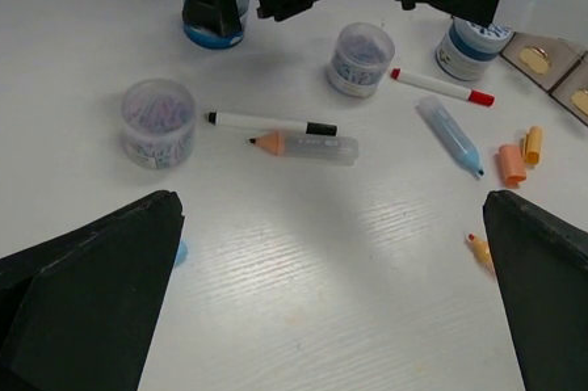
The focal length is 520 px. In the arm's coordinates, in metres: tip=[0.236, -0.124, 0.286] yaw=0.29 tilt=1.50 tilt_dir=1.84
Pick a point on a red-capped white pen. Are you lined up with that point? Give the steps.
Red-capped white pen: at (424, 83)
Where the gripper would land if lowered vertically: (244, 377)
Offset right in the image ≈ 0.162 m
Offset up in the image ≈ 0.310 m
Image right, in the arm's axes = (cos(yaw), sin(yaw)) = (cos(0.29), sin(0.29)) = (0.958, 0.286)
Image up, in the arm's axes = (-sin(yaw), cos(yaw)) = (-0.286, 0.958)
Move = offset right × image right + offset up × image up = 0.162 × (0.958, 0.286) + 0.310 × (-0.286, 0.958) = (0.067, 0.343) m
Target = tip + move = (0.236, -0.124) + (0.067, 0.343) = (0.303, 0.219) m
Distance to move = √(0.067² + 0.343²) = 0.349 m
Lined up (within 0.02 m)? 0.349 ≥ 0.02, so no
